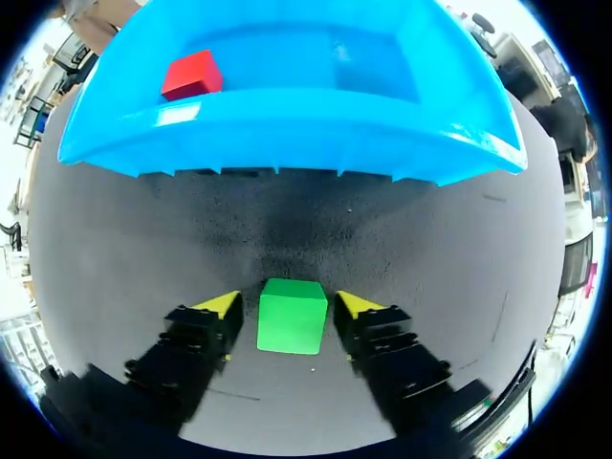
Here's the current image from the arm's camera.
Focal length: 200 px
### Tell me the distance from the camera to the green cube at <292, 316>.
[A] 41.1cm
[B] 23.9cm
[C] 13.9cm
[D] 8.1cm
[D]

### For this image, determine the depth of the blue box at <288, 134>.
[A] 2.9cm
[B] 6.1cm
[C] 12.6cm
[B]

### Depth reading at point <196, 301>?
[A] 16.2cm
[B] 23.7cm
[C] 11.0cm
[C]

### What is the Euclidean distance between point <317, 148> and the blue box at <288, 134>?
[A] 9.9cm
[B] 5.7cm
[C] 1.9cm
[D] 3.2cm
[C]

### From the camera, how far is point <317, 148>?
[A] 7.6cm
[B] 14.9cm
[A]

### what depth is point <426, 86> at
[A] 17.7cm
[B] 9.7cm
[B]

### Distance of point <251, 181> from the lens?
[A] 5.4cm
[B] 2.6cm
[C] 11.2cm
[C]

